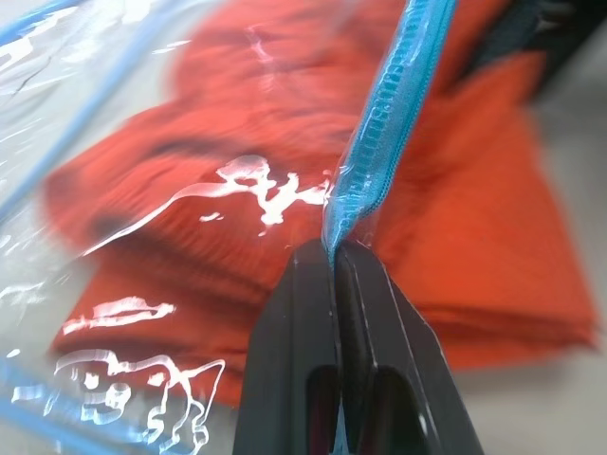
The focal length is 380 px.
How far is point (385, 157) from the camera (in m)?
0.094
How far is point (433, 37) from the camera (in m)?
0.095
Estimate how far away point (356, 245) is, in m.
0.082
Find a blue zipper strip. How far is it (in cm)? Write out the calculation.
Location: (385, 132)
Endpoints: (362, 119), (409, 138)
Apparent size = sqrt((409 - 362)^2 + (138 - 119)^2) = 51 px
Physical size: about 1.3 cm
Distance from the camera = focal length * physical size / apparent size = 380 * 1.3 / 51 = 9.7 cm
